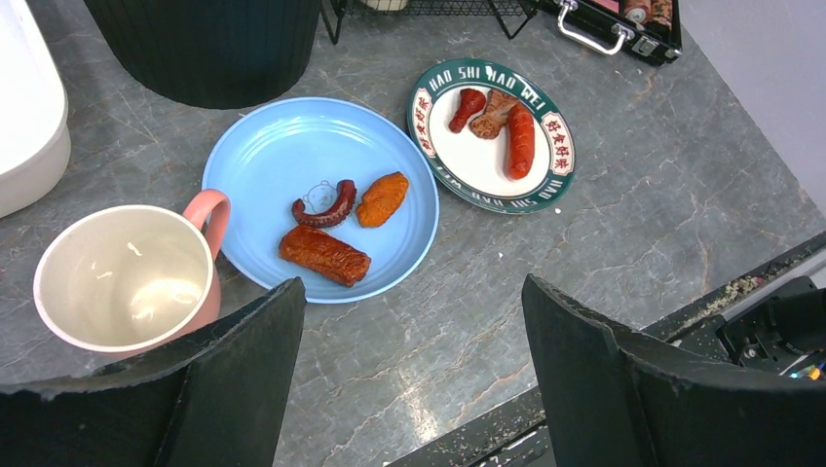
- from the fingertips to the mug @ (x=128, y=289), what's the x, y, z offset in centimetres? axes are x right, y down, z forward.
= [-19.5, 1.8, 13.2]
